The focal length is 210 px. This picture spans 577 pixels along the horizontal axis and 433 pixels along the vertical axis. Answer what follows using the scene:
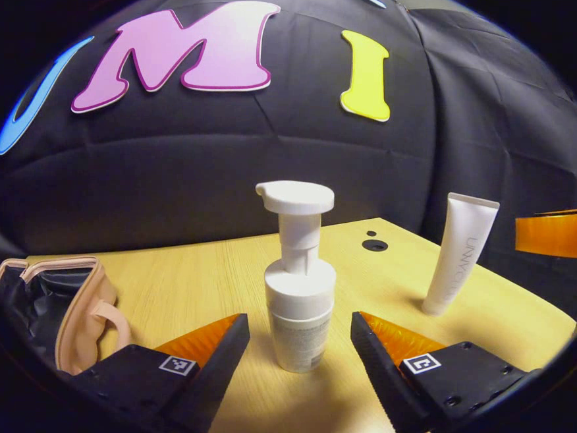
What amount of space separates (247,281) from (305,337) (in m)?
0.204

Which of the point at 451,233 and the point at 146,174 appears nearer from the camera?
the point at 451,233

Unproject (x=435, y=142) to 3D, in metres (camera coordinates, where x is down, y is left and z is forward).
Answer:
(-0.304, -0.513, 0.571)

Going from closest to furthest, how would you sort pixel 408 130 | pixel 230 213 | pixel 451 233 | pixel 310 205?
pixel 310 205
pixel 451 233
pixel 230 213
pixel 408 130

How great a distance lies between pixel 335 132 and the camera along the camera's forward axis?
0.402 m

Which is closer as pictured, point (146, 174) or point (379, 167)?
point (146, 174)

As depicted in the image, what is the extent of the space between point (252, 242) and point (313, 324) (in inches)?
12.92

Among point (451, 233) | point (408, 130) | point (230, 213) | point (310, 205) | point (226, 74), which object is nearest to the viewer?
point (310, 205)

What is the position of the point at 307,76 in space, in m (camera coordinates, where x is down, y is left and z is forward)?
(-0.310, -0.034, 0.324)

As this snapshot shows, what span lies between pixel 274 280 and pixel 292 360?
10.1 cm

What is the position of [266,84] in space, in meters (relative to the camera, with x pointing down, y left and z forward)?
(-0.264, 0.042, 0.304)

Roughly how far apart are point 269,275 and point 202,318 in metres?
0.181

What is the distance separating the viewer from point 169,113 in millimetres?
264

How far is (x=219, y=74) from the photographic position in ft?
0.862

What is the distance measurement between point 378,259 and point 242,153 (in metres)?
0.336

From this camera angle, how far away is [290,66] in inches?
11.91

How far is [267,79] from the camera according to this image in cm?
30.0

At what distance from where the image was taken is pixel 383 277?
316mm

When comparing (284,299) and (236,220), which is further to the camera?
(236,220)

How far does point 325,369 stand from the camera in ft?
0.510

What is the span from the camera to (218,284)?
295 millimetres

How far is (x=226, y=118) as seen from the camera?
0.309m

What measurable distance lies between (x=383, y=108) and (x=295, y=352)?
562mm
